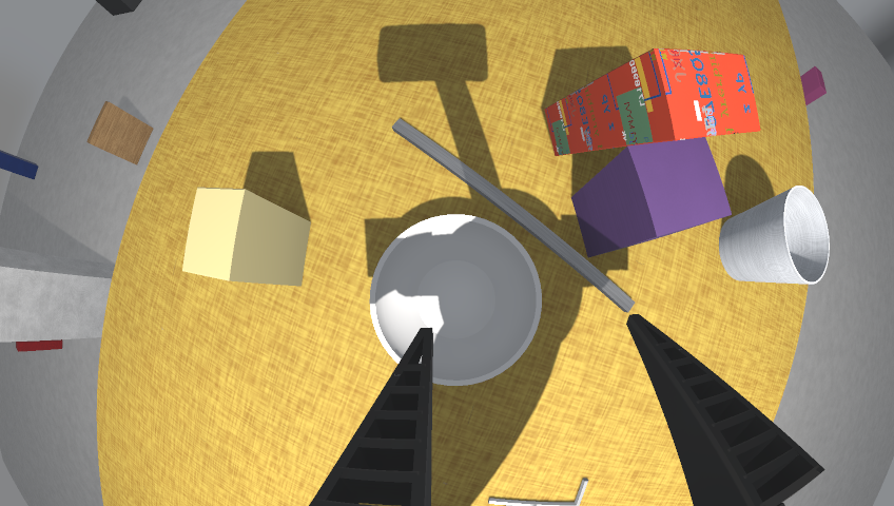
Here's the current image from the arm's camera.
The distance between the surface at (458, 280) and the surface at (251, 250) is 13.3 centimeters.
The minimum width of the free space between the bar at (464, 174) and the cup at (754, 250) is 10.2 centimeters.
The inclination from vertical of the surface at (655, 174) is 90 degrees.
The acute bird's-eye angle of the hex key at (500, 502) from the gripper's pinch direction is 12 degrees.
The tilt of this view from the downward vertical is 7 degrees.
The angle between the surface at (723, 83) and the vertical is 70 degrees.
